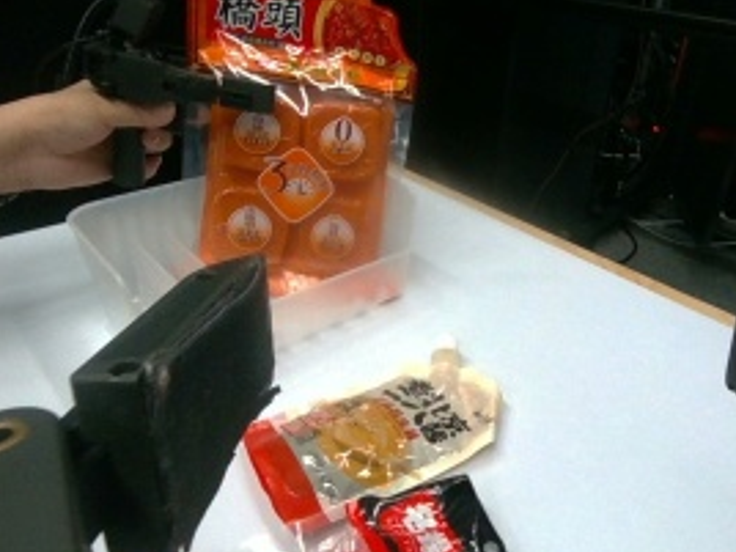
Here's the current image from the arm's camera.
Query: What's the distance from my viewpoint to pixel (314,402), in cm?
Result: 40.4 cm, roughly.
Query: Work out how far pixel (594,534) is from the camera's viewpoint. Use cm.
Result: Looks like 31.7 cm.
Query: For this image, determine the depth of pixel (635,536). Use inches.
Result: I'd estimate 12.4 in.
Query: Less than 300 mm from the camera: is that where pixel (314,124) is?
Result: Nope
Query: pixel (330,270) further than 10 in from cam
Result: Yep
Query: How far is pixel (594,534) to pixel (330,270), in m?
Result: ~0.290 m
